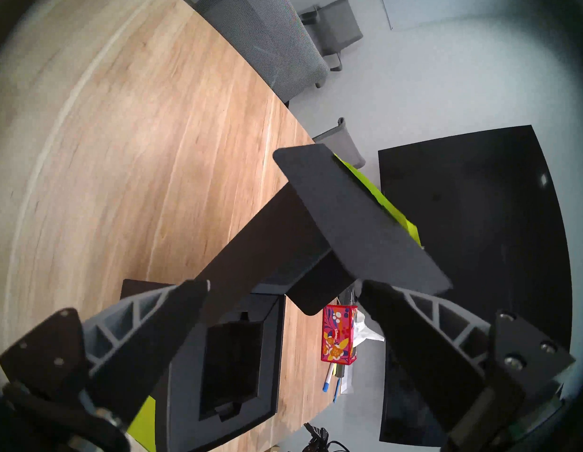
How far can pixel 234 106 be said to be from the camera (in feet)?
1.88

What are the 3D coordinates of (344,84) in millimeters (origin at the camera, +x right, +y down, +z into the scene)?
(478, -1255, 1928)

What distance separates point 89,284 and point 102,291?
2.2 centimetres

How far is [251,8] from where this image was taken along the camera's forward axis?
550 mm

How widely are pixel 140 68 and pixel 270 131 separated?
0.42m

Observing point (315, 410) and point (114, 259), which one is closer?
point (114, 259)

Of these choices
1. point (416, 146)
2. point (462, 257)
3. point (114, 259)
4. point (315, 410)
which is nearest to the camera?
point (114, 259)

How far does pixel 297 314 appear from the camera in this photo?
2.523ft

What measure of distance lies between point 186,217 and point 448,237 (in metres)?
1.25

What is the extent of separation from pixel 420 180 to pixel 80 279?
1498 mm

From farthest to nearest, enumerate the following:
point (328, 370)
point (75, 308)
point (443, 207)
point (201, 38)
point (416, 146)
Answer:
point (416, 146), point (443, 207), point (328, 370), point (201, 38), point (75, 308)

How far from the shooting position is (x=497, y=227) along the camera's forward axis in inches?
40.32

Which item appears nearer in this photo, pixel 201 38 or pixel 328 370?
pixel 201 38

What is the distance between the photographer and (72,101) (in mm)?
254

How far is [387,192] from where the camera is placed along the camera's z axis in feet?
4.50

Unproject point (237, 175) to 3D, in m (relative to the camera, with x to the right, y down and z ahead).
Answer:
(-0.133, -0.126, 0.564)

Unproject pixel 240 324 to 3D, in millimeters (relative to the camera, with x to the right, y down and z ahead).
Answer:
(-87, 168, 382)

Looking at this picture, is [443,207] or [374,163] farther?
[374,163]

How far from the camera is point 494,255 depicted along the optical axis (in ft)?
3.28

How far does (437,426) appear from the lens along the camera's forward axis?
0.85 meters

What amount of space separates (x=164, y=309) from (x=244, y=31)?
2.694ft

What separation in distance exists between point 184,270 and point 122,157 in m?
0.22

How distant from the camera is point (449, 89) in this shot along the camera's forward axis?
4.650 ft
